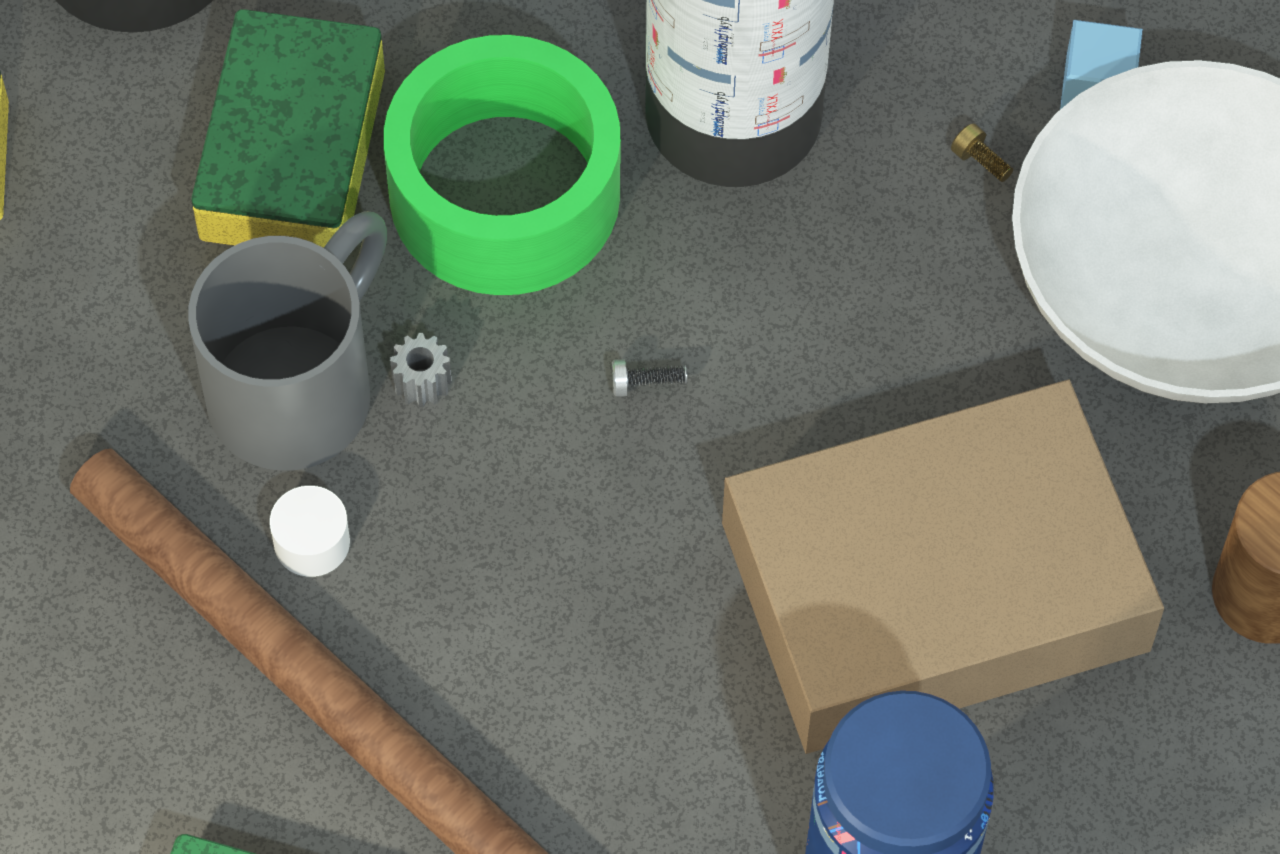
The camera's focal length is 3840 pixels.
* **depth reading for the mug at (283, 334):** 159 centimeters
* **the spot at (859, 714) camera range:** 136 centimeters
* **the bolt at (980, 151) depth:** 162 centimeters
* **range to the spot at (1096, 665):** 153 centimeters
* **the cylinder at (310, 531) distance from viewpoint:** 153 centimeters
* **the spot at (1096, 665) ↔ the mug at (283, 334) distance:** 36 centimeters
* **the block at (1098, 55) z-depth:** 162 centimeters
